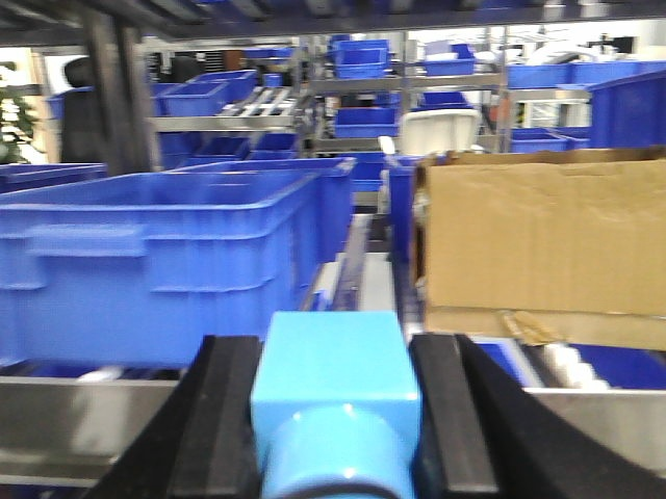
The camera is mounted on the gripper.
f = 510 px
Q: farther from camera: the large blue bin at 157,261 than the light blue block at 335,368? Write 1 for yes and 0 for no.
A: 1
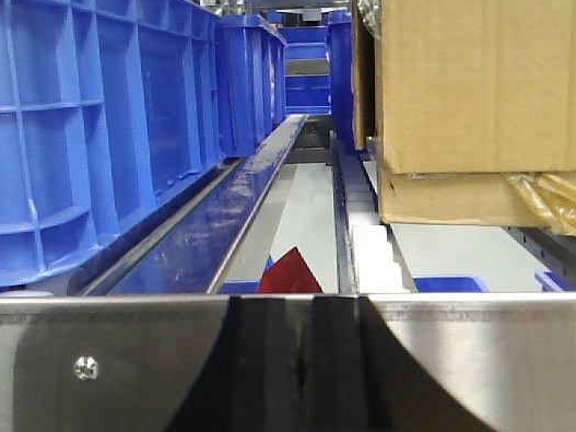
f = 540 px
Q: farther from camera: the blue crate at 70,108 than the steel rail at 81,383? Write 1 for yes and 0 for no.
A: 1
